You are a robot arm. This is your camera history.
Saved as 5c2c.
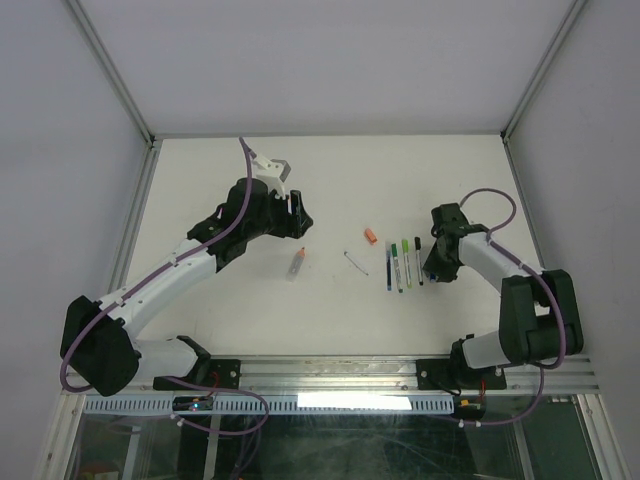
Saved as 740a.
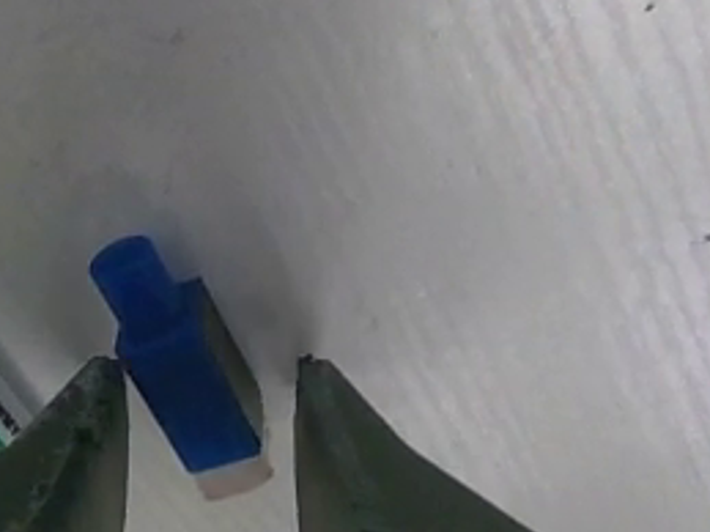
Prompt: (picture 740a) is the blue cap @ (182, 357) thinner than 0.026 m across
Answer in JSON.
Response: {"result": true}

